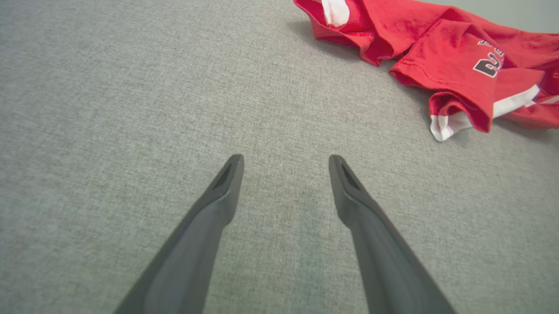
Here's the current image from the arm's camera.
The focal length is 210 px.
**What's the z-distance of the spot at pixel 384,97 from the camera (inches)? A rough figure will do. Tell me briefly.**
The spot at pixel 384,97 sits 7 inches from the camera.

**What's the z-distance of the spot at pixel 100,185 from the camera (inches)? A rough figure will do. Tell me briefly.**
The spot at pixel 100,185 sits 4 inches from the camera.

**What's the z-distance of the spot at pixel 314,206 from the camera (inches)? A rough figure will do. Tell me briefly.**
The spot at pixel 314,206 sits 5 inches from the camera.

**What's the z-distance of the spot at pixel 311,74 from the camera (inches)? A rough figure will do. Tell me briefly.**
The spot at pixel 311,74 sits 7 inches from the camera.

**What's the z-distance of the spot at pixel 105,47 from the camera (inches)? A rough figure will do. Tell me briefly.**
The spot at pixel 105,47 sits 6 inches from the camera.

